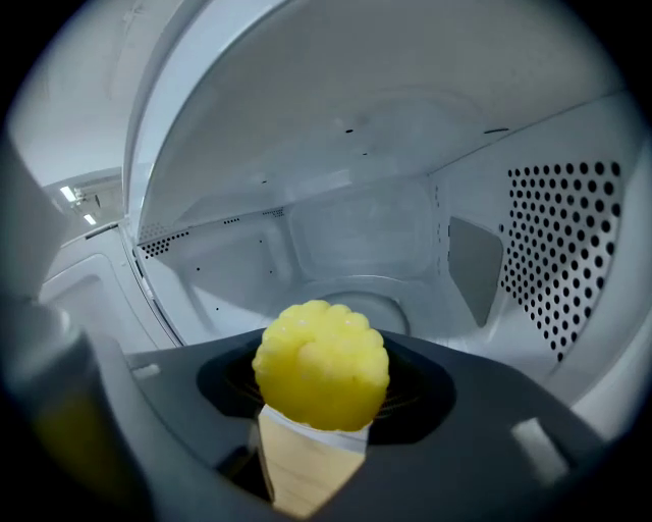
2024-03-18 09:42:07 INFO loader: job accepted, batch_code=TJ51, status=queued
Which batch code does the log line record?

TJ51

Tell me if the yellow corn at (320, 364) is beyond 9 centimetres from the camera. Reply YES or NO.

NO.

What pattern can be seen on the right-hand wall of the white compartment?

rows of dark round holes

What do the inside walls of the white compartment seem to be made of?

painted metal

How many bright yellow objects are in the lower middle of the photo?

one

